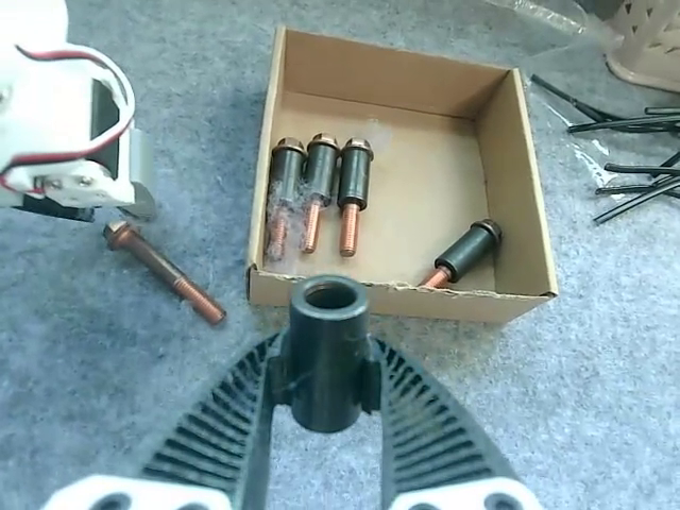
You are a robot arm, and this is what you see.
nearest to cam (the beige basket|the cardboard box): the cardboard box
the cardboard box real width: 15.3 cm
